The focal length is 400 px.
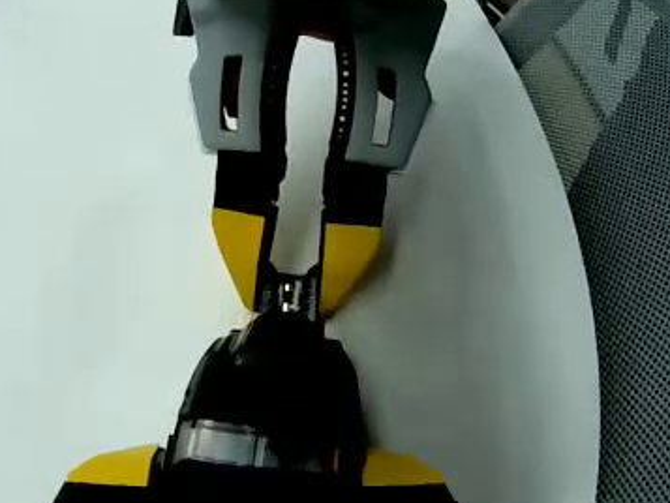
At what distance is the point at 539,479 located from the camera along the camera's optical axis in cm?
15.3

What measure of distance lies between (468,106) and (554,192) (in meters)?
0.083

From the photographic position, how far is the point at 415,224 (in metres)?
0.207

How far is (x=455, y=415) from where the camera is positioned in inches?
6.48

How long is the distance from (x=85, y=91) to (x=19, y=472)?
259 mm

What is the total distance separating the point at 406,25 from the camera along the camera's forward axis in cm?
11.5

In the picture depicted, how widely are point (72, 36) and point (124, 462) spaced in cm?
37.6

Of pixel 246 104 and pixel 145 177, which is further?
pixel 145 177

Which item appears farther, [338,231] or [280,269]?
[280,269]

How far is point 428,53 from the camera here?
0.396 feet

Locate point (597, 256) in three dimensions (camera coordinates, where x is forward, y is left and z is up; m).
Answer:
(0.219, -0.173, -0.001)

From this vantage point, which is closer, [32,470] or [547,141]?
[32,470]

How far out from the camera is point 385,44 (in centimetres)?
11.9

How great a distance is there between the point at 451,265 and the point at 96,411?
0.185 metres

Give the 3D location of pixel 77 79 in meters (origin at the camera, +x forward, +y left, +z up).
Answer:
(0.243, 0.194, 0.140)

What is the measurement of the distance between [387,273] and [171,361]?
0.110 metres

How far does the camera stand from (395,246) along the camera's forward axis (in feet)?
0.658

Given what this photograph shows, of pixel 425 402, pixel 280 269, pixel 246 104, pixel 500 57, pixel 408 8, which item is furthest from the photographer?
pixel 500 57

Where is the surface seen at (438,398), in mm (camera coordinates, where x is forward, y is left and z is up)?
(168, -48, -65)

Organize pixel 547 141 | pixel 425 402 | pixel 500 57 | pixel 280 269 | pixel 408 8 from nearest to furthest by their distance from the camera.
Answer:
pixel 408 8, pixel 425 402, pixel 280 269, pixel 547 141, pixel 500 57

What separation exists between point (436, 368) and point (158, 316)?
0.429 feet

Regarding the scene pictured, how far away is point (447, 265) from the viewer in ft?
0.652

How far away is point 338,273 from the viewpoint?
157 mm
